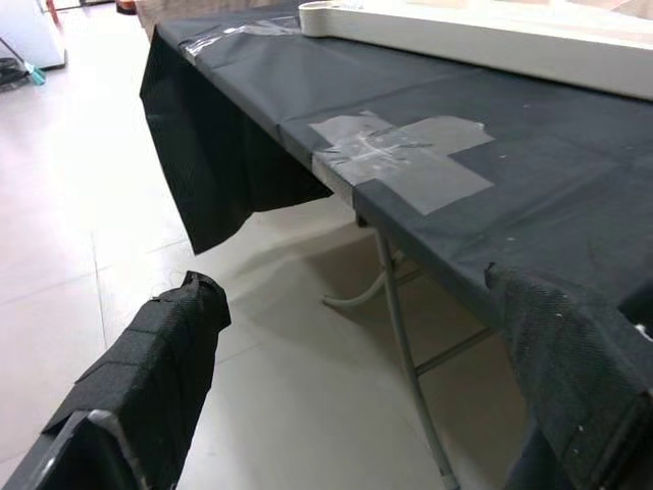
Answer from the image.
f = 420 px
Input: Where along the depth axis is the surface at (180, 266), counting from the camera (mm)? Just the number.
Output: 1252
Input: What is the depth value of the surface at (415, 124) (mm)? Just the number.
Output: 328
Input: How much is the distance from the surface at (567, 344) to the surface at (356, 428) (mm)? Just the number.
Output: 833
